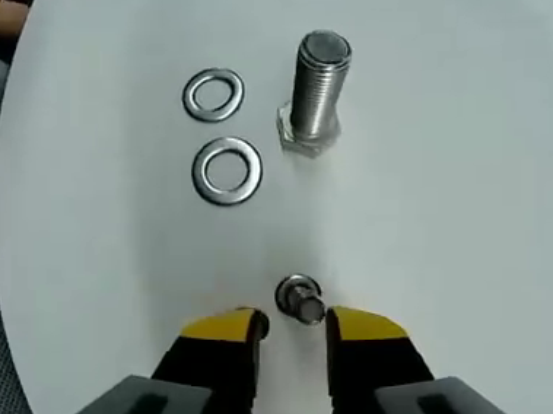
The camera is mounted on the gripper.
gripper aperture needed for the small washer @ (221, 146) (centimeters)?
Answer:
roughly 3.6cm
